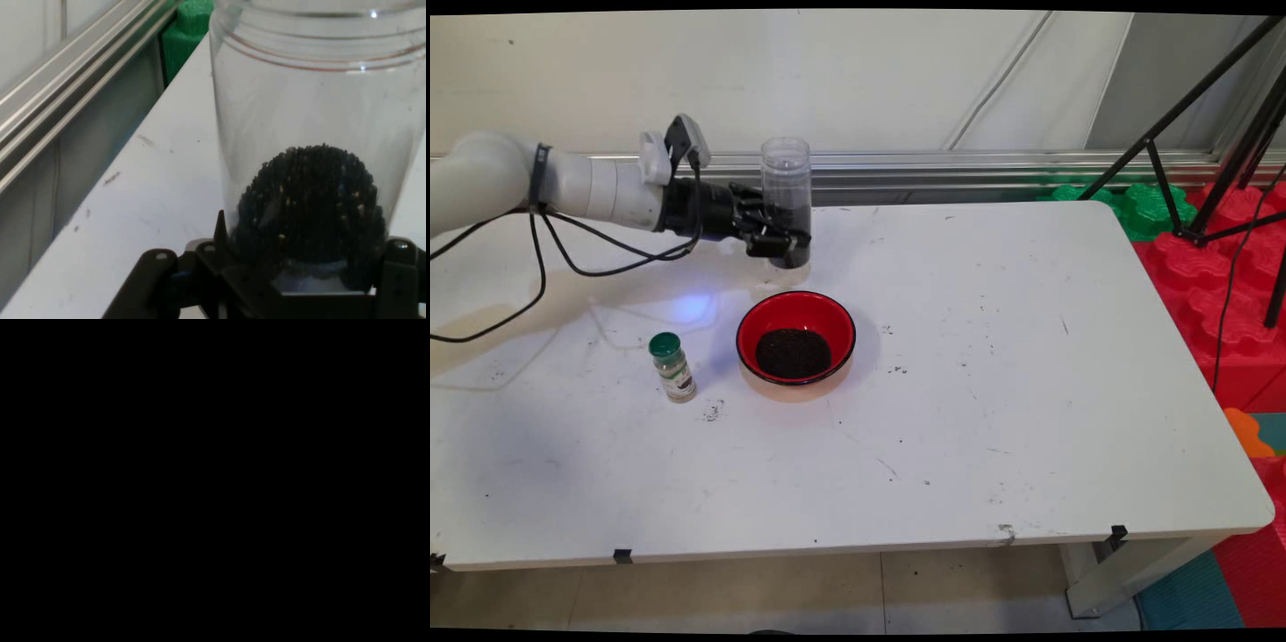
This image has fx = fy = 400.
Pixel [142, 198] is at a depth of 0.339 m.
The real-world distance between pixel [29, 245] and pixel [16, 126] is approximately 0.273 m.
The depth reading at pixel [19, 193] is 0.572 m.
